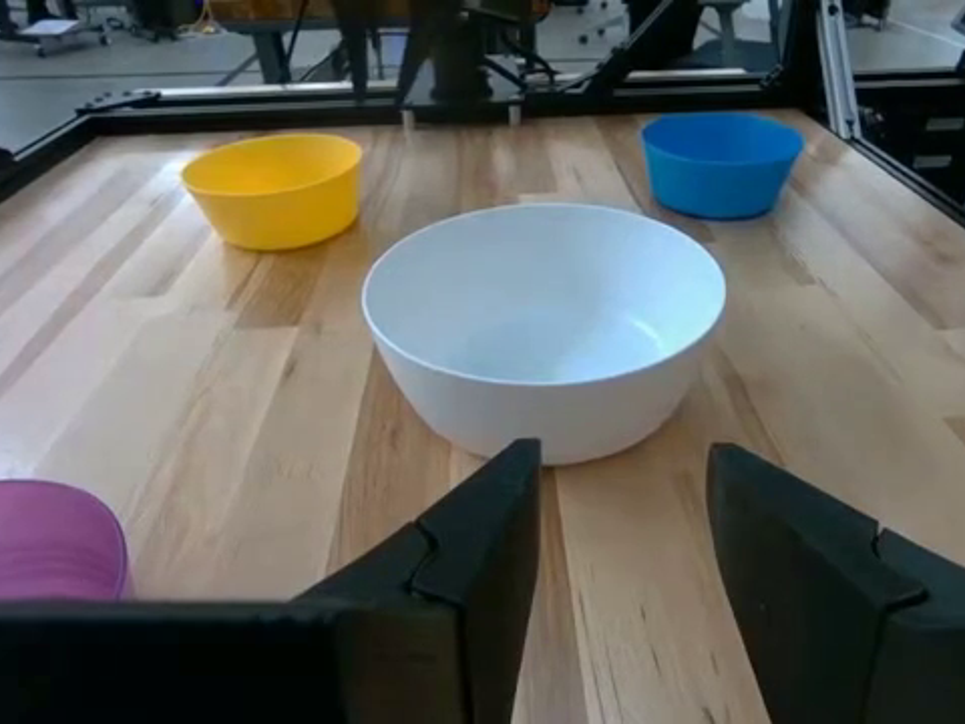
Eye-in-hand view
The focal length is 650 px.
Would a move to the left bring the gripper in line with the white bowl at (545, 302)? True or false? Answer: true
How much more must the gripper move forward for its fingers to be level with the white bowl at (545, 302)? Answer: around 26 cm
Which direction and how far sideways to align the fingertips with the purple bowl at (23, 535)? Answer: left 19 cm
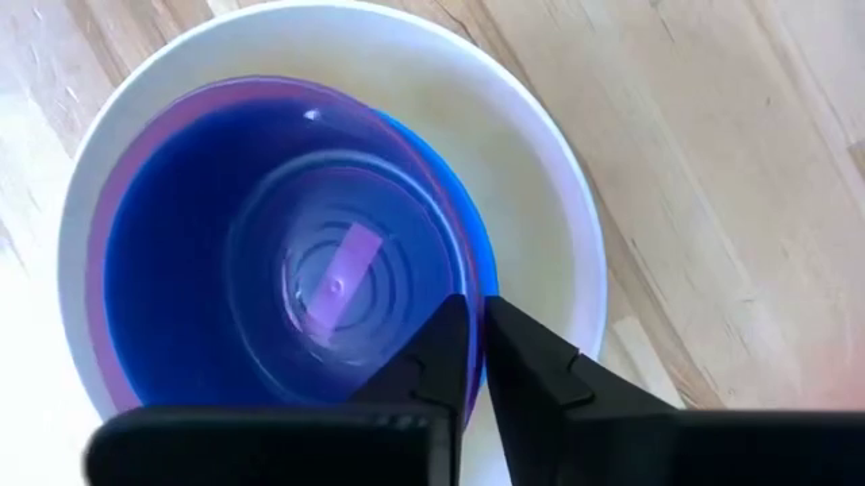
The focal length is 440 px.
Would a move to the left bring the gripper in line with the white bowl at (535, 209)? True or false? Answer: false
How much more must the gripper move forward for its fingers to be level with the white bowl? Answer: around 6 cm
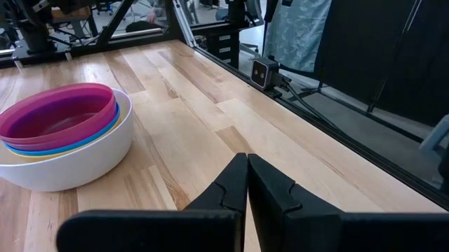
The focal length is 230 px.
Would a move to the left bring the gripper in line with the red-pink bowl at (55, 118)? True or false? Answer: true
How much more must the gripper move forward for its fingers to be level with the white bowl at (59, 173)? Answer: around 10 cm
